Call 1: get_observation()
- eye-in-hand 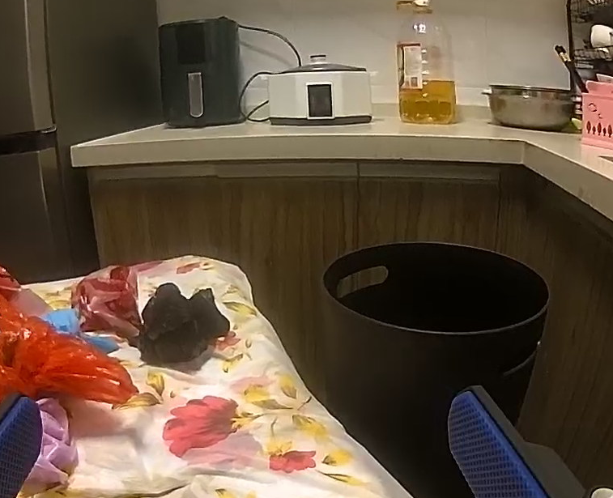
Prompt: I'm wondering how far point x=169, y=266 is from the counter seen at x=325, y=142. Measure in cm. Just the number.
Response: 40.8

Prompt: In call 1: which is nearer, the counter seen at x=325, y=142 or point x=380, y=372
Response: point x=380, y=372

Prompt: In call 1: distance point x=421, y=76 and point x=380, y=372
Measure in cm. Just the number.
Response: 100.5

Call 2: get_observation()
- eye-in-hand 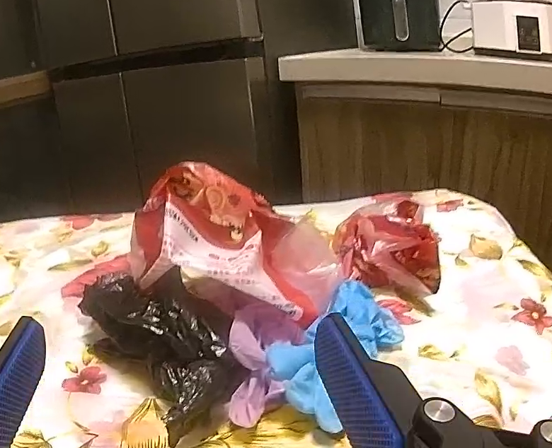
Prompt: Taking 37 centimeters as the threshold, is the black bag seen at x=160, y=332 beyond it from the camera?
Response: Nope.

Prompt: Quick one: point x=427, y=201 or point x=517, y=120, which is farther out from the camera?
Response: point x=517, y=120

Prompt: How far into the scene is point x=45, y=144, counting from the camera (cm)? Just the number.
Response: 123.5

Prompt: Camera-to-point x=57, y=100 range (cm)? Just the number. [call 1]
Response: 96.9

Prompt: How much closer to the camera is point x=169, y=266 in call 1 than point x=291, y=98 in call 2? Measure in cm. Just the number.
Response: 22.2

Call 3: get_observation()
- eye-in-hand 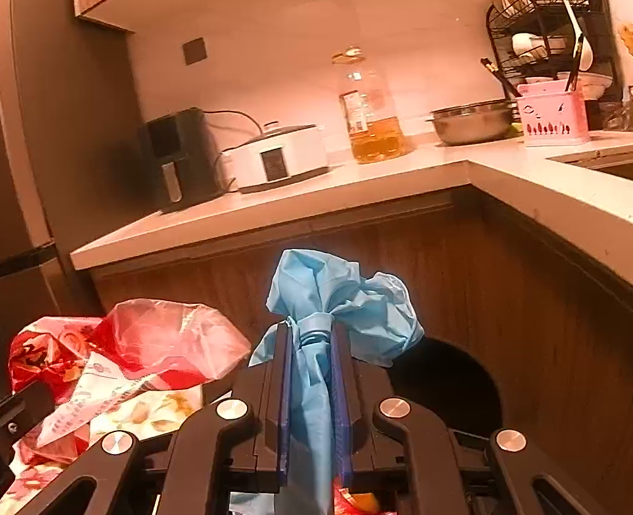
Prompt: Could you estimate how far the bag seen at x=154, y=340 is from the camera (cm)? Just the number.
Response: 17.1

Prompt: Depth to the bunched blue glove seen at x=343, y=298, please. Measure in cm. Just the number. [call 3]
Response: 12.7

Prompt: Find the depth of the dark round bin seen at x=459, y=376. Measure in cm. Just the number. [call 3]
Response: 27.5

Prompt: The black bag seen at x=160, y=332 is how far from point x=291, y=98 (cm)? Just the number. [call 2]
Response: 80.1

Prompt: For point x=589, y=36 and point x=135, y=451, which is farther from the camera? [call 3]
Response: point x=589, y=36

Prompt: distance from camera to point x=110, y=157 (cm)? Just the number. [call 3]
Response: 105.7

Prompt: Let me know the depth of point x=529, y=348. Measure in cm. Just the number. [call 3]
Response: 54.1

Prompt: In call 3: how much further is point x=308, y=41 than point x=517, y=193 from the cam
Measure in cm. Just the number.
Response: 70.0

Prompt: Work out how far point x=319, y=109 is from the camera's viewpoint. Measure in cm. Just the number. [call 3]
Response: 119.6

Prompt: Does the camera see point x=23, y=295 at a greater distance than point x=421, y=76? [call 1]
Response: Nope.

